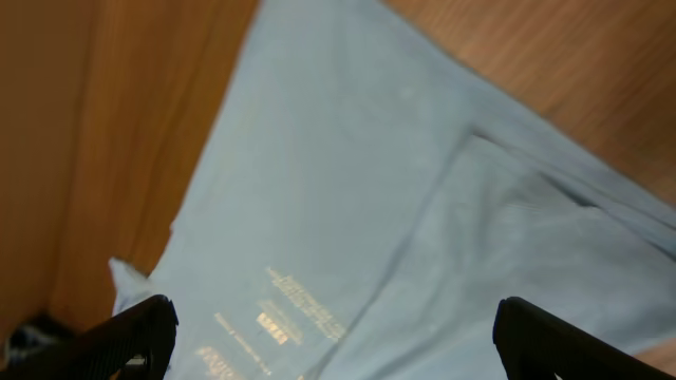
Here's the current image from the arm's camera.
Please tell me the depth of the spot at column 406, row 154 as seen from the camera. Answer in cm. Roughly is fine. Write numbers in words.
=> Twenty-six centimetres
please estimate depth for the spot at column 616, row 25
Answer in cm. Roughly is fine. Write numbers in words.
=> Nineteen centimetres
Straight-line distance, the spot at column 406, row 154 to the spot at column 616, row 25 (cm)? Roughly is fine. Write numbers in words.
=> Fourteen centimetres
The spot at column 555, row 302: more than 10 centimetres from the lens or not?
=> Yes
